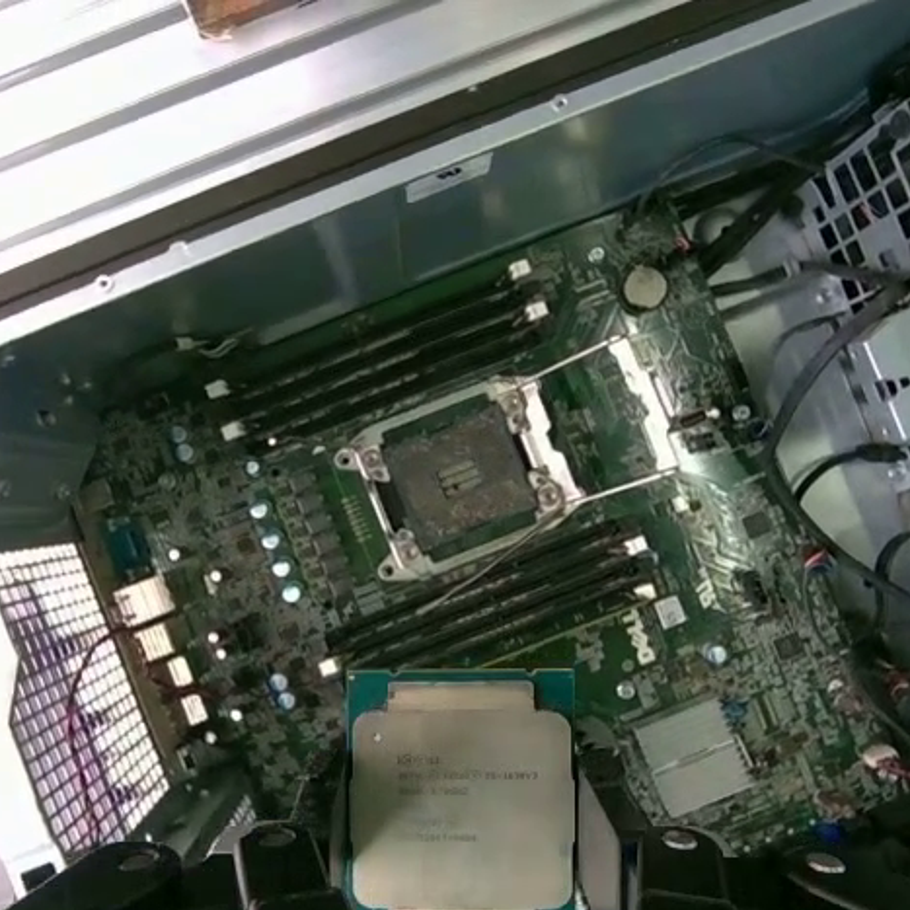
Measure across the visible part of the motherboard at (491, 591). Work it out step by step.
True size: about 29.6 cm
Edge pixels: (159, 694), (773, 504)
Size in pixels = sqrt((773 - 159)^2 + (694 - 504)^2) = 643 px
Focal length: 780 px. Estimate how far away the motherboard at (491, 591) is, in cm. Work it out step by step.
Depth = focal length * true size / size in pixels = 780 * 29.6 / 643 = 35.9 cm
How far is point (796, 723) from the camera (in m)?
0.36
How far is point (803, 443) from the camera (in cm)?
37.6
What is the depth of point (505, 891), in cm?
14.8
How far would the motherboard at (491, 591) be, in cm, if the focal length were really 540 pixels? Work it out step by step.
Depth = focal length * true size / size in pixels = 540 * 29.6 / 643 = 24.9 cm
